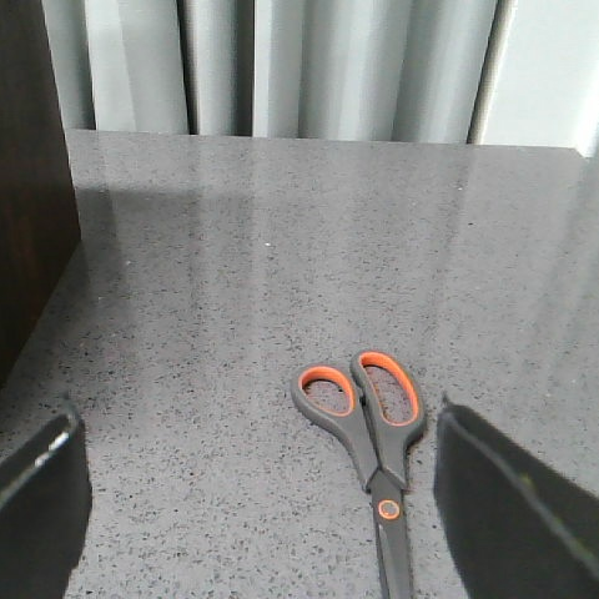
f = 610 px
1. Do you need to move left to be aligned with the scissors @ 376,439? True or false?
False
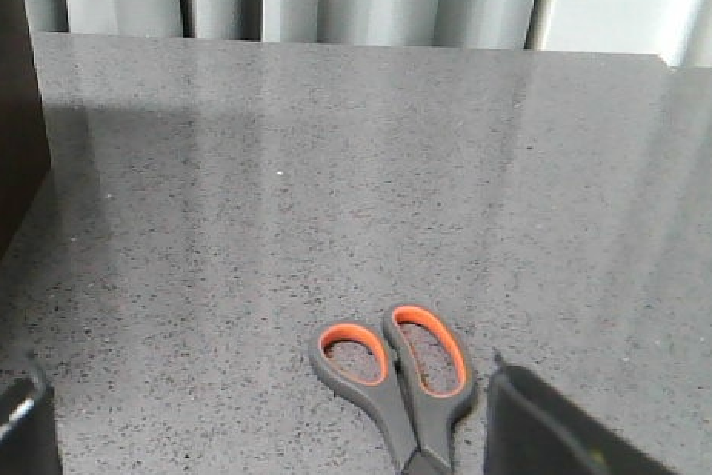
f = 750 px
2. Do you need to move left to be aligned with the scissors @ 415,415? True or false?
False
